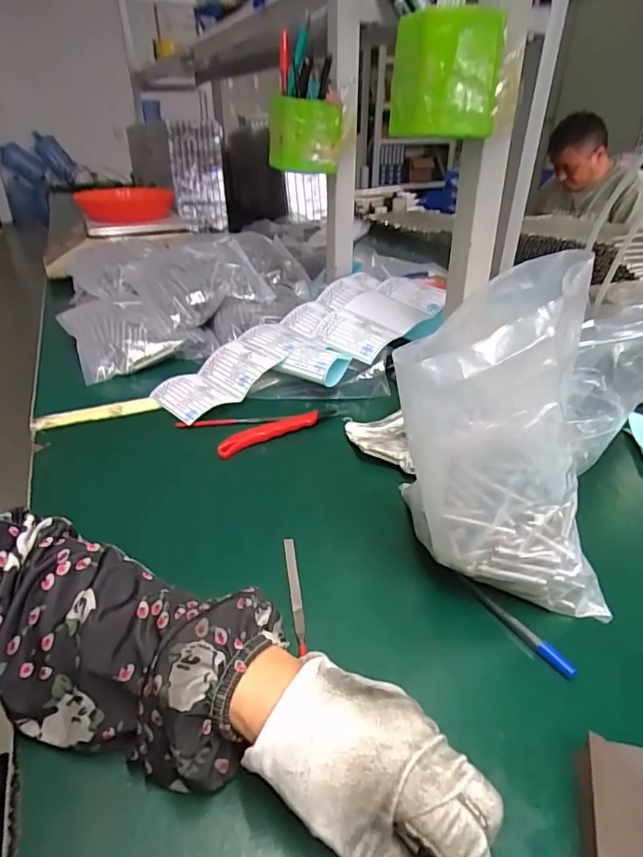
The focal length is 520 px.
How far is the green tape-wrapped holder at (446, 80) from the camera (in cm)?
42.0
